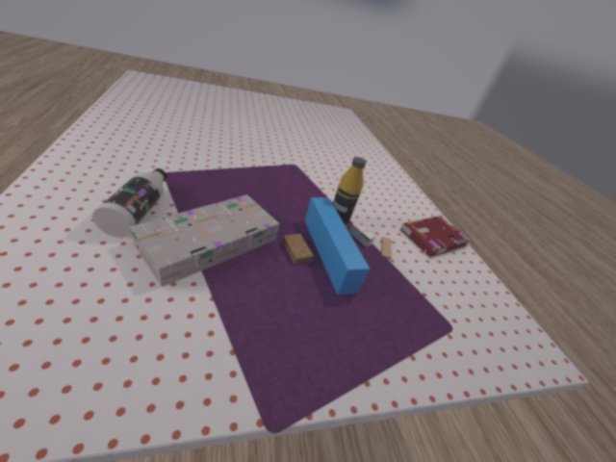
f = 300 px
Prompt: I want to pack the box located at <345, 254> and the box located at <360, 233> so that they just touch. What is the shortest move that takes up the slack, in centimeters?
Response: 5.7

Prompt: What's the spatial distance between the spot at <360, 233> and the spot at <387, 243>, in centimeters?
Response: 7.4

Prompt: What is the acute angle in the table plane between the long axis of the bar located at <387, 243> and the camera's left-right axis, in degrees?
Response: 77

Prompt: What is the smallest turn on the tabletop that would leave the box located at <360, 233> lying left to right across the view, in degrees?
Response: 51

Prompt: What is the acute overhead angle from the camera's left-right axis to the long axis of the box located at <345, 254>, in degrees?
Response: 73

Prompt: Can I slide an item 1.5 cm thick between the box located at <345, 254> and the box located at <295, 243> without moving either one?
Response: Yes

